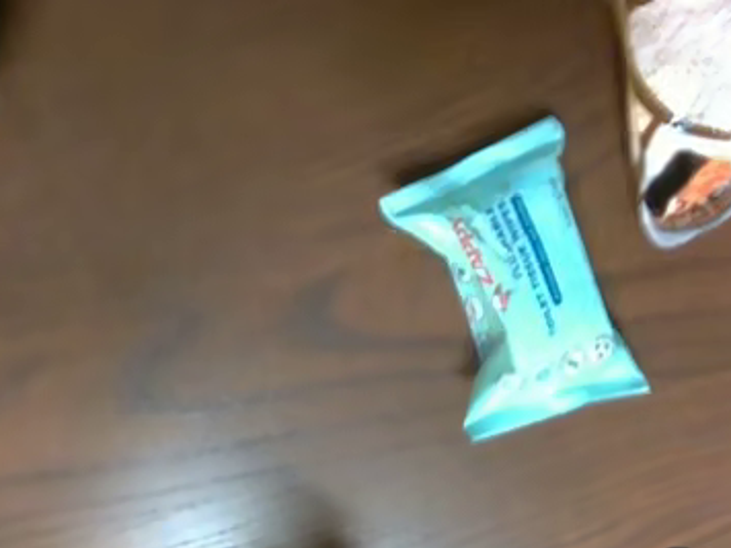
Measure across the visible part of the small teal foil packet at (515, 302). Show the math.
True span ≈ 12.2 cm
Edges: (468, 159), (553, 416)
Span in pixels = sqrt((553 - 468)^2 + (416 - 159)^2) = 271 px
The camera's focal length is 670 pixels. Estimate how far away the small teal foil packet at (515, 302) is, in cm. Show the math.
Depth = focal length * true span / span in pixels = 670 * 12.2 / 271 = 30.2 cm
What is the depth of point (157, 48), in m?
0.319
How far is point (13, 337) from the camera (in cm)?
34.5
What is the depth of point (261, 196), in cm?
32.4
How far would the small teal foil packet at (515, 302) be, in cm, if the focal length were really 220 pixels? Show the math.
Depth = focal length * true span / span in pixels = 220 * 12.2 / 271 = 9.9 cm
